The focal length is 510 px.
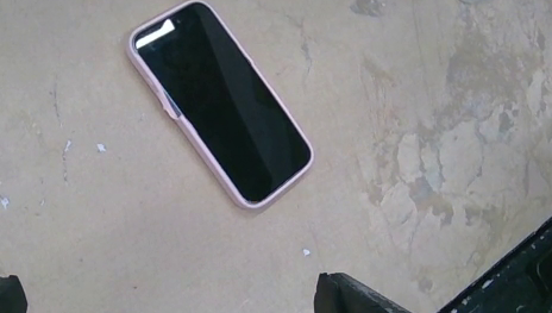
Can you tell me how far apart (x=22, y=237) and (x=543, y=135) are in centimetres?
47.4

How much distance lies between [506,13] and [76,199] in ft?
1.497

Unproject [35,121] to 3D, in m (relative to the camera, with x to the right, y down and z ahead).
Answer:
(-0.156, -0.023, 0.314)

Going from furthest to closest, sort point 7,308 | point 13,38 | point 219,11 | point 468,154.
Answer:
1. point 468,154
2. point 219,11
3. point 13,38
4. point 7,308

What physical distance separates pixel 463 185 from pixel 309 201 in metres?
0.154

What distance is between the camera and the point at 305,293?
36.8cm

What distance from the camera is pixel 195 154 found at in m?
0.359

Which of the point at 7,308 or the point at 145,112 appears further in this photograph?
the point at 145,112

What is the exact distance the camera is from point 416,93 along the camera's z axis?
18.54 inches

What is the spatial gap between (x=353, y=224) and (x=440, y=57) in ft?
0.620

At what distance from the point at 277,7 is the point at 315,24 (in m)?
0.035

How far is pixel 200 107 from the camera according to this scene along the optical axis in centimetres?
35.9

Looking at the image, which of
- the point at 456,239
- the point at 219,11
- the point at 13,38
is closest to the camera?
the point at 13,38

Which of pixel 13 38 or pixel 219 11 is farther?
pixel 219 11

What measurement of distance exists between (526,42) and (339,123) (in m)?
0.249

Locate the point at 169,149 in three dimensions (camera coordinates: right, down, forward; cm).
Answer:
(-7.5, -0.5, 35.1)

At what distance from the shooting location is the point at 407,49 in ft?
1.576

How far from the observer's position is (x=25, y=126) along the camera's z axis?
31.1cm

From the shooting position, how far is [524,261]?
0.468 meters

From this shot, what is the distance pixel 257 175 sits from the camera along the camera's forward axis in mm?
365

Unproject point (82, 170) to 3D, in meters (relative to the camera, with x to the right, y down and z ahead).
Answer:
(-0.126, 0.009, 0.320)

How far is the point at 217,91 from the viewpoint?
0.369m

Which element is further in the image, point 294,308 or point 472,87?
point 472,87
